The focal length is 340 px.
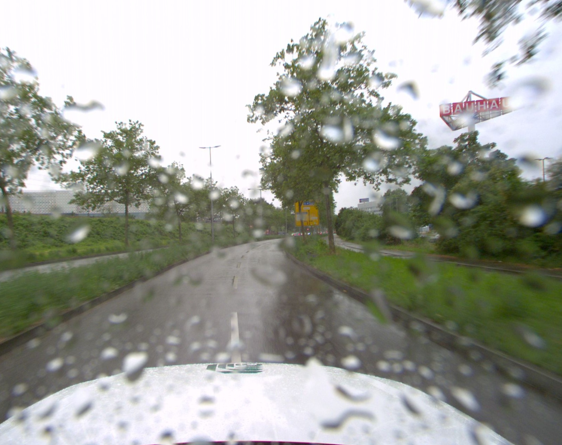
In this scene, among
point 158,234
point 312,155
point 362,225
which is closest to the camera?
point 312,155

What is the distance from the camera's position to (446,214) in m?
19.7

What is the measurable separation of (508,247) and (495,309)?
12294 millimetres

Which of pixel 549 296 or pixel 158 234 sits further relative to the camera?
pixel 158 234

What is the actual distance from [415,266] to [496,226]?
7088 mm

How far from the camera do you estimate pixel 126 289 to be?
8.82 metres

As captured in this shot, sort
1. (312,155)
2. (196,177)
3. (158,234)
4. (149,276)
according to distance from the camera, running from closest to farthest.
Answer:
(149,276)
(312,155)
(196,177)
(158,234)

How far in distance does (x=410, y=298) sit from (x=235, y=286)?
16.3 ft

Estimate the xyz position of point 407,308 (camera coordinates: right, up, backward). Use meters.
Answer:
(2.18, -1.53, -6.47)

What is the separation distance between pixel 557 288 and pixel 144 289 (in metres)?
8.92

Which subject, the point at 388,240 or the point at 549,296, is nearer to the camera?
the point at 549,296

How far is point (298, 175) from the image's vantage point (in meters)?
22.1

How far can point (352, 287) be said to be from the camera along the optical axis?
9104 millimetres

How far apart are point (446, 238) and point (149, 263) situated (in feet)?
52.4

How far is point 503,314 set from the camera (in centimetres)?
552

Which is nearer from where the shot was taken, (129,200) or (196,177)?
(129,200)

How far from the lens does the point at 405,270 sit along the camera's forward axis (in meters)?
10.5

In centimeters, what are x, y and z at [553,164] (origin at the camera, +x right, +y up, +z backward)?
(961, 204, -1406)

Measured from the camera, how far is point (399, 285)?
8.03 meters

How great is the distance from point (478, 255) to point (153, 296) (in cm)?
1552

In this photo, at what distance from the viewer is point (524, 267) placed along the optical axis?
42.7ft

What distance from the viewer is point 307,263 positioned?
629 inches

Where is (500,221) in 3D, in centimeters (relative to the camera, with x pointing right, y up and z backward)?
(937, 0, -1663)
